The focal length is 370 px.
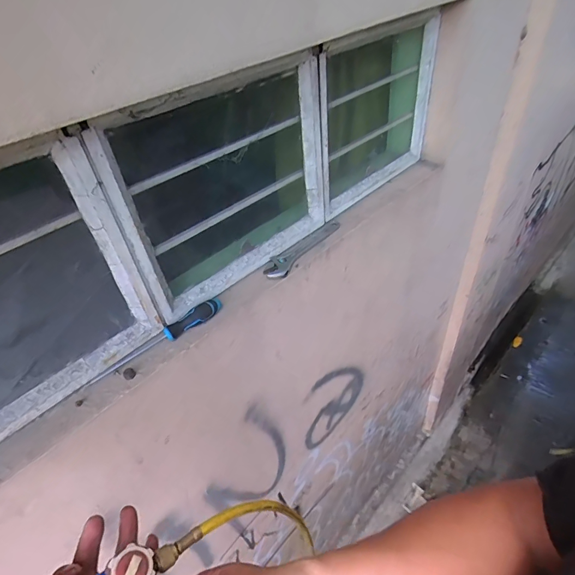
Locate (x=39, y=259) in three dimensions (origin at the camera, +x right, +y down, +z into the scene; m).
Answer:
(-0.341, -0.039, 0.512)

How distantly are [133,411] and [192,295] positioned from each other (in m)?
0.226

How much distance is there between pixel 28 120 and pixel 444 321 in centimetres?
181.7

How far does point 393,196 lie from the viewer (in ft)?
3.419

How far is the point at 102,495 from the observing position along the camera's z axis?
0.653m

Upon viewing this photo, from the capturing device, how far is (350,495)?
202.3 cm

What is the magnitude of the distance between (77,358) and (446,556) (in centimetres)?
56.8

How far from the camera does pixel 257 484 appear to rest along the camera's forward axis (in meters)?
1.107

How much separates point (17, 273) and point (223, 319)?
0.330m

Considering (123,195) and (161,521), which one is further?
(161,521)

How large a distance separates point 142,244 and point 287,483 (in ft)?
3.432

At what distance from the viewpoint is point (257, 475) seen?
3.580ft

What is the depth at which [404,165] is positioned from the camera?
1074 mm

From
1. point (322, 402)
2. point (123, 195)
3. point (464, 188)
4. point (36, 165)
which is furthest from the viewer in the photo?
point (464, 188)

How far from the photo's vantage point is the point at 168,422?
0.697m

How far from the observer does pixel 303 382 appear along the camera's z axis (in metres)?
1.042

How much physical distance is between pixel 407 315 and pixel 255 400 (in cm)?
92.2

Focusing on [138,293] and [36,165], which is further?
[138,293]

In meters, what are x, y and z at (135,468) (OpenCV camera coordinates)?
(-0.279, 0.332, 0.681)

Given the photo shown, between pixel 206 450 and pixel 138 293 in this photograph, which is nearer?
pixel 138 293

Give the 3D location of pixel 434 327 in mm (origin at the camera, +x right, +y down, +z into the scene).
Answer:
(710, 191, 1795)

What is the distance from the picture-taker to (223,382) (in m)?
0.779

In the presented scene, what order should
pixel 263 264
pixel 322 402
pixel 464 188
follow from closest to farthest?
pixel 263 264
pixel 322 402
pixel 464 188
